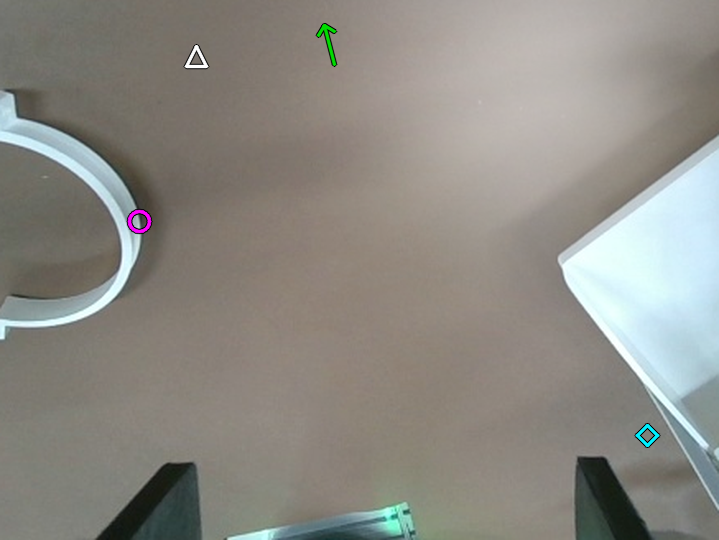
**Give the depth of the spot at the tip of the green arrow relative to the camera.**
About 41.0 cm.

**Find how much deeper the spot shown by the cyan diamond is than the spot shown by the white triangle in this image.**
22.6 cm more distance.

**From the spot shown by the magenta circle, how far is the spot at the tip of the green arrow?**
I get 19.9 cm.

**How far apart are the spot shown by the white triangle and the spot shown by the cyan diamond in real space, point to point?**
Around 56.0 cm, point to point.

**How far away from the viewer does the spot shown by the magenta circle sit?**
Depth: 48.5 cm.

